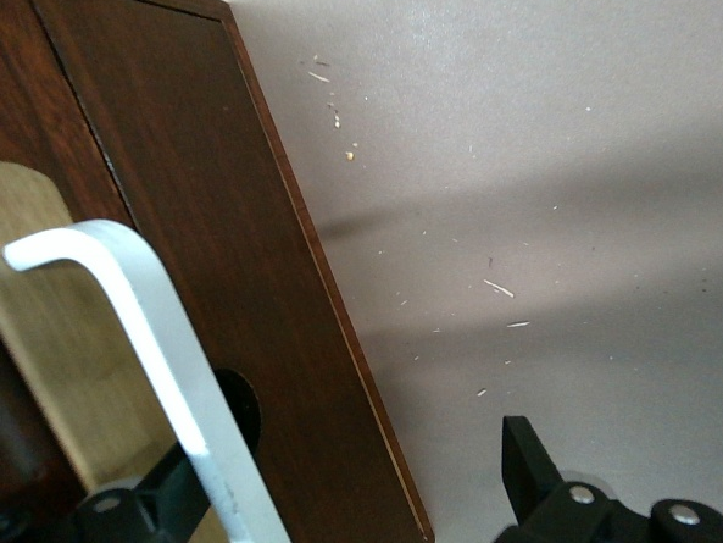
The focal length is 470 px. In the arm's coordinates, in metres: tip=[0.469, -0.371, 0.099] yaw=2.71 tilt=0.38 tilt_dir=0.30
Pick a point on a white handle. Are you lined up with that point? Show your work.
White handle: at (159, 360)
Spot straight below the gripper: (430, 305)
Error right in the image ≈ -0.038 m
Error up in the image ≈ 0.050 m (measured parallel to the ground, though from here the point appears below the landing spot)
Image right, in the arm's axes = (cos(yaw), sin(yaw)) = (cos(2.71), sin(2.71)) = (-0.908, 0.418)
Image up, in the arm's axes = (-sin(yaw), cos(yaw)) = (-0.418, -0.908)
Move = error right × image right + error up × image up = -0.038 × (-0.908, 0.418) + 0.050 × (-0.418, -0.908) = (0.014, -0.061) m
New position = tip + move = (0.469, -0.371) + (0.014, -0.061) = (0.483, -0.432) m
Length of the move = √(0.014² + (-0.061)²) = 0.063 m
Lined up (within 0.02 m)? 0.063 ≥ 0.02, so no
